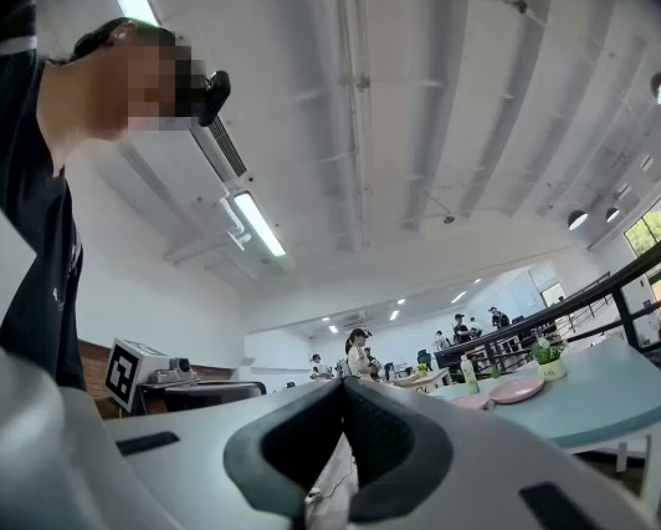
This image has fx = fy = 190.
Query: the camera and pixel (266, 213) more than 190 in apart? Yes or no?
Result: no
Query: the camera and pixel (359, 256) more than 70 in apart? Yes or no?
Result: yes
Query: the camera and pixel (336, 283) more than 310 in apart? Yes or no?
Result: no
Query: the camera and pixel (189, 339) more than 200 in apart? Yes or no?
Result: no
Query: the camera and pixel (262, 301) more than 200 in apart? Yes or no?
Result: no
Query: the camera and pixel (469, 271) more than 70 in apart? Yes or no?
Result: yes
